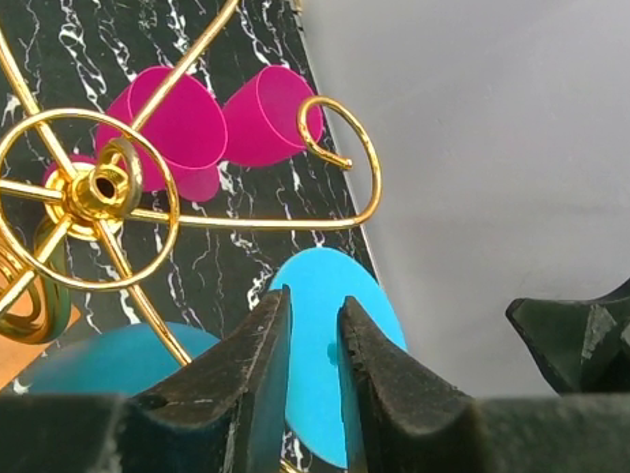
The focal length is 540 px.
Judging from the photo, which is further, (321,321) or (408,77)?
(408,77)

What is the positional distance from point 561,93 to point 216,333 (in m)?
0.49

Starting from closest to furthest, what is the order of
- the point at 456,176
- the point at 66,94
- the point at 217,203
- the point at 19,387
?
1. the point at 19,387
2. the point at 66,94
3. the point at 217,203
4. the point at 456,176

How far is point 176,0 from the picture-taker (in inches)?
26.11

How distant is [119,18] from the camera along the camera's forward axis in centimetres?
59.0

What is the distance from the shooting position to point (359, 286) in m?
0.20

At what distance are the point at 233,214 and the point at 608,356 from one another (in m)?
0.42

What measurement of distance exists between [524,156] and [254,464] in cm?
67.1

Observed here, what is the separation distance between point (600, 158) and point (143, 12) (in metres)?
0.56

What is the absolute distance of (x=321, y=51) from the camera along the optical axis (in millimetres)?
879

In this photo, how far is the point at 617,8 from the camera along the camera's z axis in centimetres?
58.8

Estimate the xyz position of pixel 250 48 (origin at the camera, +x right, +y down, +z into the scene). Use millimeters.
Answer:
(-89, -260, 739)

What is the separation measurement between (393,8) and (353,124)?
62.8 cm

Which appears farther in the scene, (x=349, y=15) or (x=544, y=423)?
(x=349, y=15)

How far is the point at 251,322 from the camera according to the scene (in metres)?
0.12

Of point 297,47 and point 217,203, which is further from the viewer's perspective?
point 297,47

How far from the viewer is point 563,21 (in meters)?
0.63

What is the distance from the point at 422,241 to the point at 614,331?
46.8cm

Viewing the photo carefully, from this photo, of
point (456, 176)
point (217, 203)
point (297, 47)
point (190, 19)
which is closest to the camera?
point (217, 203)

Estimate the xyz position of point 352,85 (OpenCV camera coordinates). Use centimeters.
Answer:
(6.0, -23.9, 84.5)

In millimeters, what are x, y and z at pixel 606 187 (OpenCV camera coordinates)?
(339, -57, 615)

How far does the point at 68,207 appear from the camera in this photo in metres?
0.15

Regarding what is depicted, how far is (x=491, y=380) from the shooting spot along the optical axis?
0.74m
